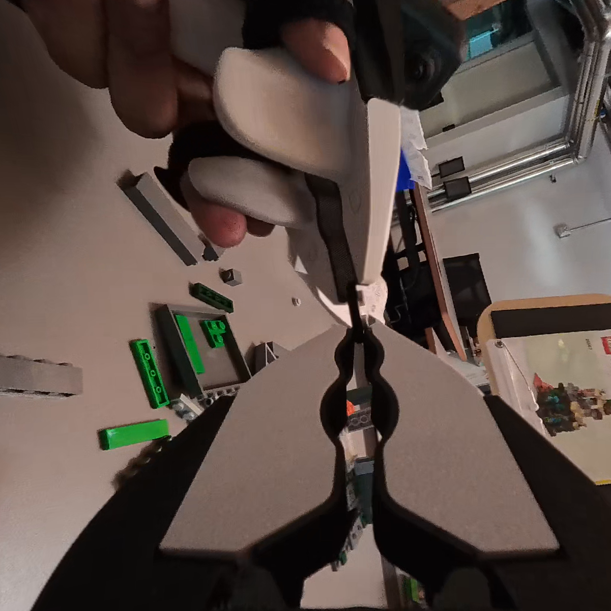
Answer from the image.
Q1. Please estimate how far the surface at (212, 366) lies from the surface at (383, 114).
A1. roughly 0.162 m

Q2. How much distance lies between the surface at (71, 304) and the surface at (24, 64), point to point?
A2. roughly 0.102 m

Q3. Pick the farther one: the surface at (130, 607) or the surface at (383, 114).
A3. the surface at (383, 114)

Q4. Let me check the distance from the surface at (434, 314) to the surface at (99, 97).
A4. roughly 1.860 m

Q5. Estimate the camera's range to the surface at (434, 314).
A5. roughly 1.934 m

